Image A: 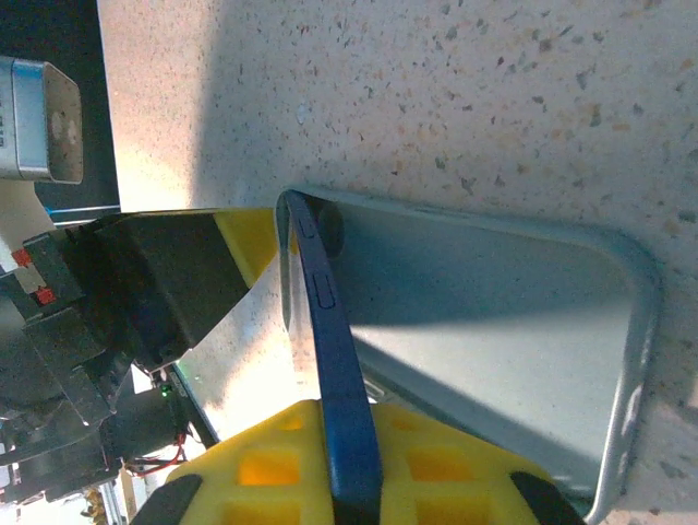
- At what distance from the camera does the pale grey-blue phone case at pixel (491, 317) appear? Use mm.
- 122 mm
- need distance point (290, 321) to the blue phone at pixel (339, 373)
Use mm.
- 141 mm
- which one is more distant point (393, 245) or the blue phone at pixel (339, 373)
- Point (393, 245)
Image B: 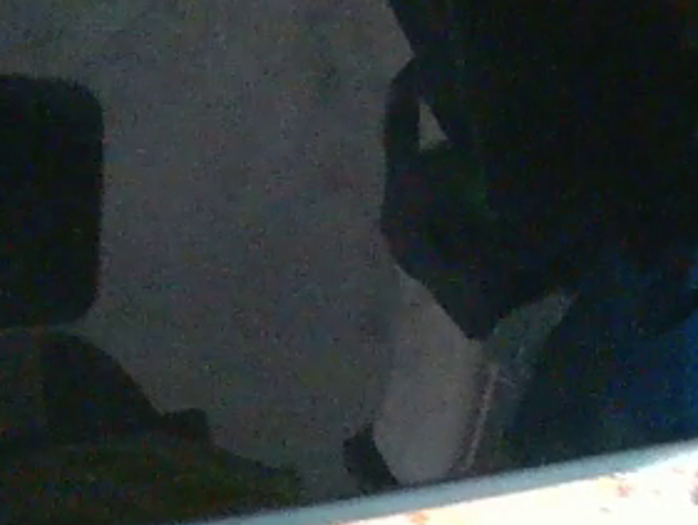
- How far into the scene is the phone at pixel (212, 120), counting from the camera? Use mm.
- 94 mm
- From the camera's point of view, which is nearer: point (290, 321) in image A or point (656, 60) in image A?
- Point (656, 60) in image A
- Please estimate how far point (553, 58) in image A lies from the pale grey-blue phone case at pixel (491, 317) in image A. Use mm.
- 67 mm
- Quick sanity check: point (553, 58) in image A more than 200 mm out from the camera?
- No
